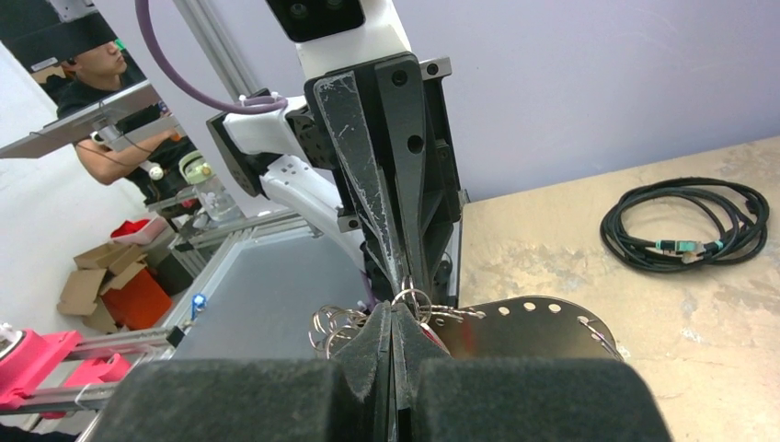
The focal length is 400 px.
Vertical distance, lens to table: 40.7 cm
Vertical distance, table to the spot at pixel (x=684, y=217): 0.0 cm
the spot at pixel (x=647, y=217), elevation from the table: 0.0 cm
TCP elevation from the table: 30.7 cm
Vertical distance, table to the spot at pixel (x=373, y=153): 33.2 cm
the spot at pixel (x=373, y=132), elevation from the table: 34.0 cm
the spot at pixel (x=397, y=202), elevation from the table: 31.1 cm
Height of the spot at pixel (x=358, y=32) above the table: 38.1 cm
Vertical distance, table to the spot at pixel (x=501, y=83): 18.4 cm
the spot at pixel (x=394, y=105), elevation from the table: 34.9 cm
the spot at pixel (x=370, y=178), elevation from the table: 32.4 cm
